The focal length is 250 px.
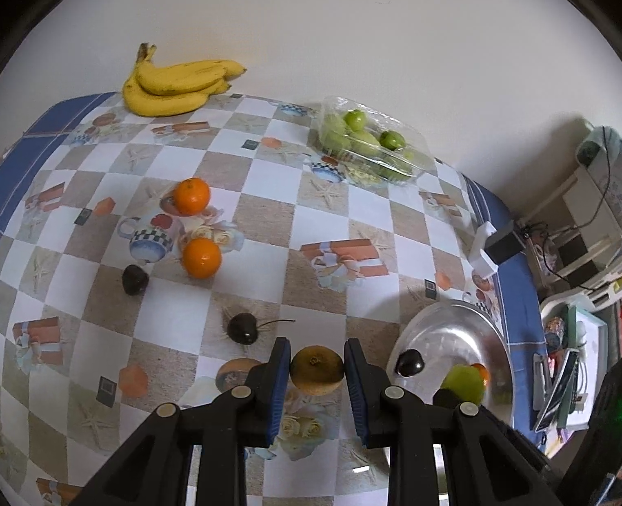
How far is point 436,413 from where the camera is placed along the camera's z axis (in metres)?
0.06

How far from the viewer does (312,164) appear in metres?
0.34

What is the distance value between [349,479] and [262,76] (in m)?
0.60

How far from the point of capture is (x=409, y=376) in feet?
0.72

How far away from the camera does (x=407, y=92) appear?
1.251 feet

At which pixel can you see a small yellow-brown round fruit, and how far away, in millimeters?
(317,372), 106 millimeters

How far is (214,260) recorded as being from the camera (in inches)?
8.22

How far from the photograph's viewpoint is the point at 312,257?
0.880ft

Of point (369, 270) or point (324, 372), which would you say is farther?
point (369, 270)

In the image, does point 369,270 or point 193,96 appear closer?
point 369,270

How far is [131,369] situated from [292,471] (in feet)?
0.55

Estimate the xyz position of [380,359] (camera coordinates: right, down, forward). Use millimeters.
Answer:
(72, 107, 233)

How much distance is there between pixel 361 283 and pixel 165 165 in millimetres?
286

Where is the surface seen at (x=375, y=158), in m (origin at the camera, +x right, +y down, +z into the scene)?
(0.093, -0.140, 0.341)

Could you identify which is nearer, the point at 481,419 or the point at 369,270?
the point at 481,419

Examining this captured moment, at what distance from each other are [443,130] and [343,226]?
354mm

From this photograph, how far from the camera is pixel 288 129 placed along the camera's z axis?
0.38 metres

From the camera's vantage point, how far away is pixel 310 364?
10.8 cm
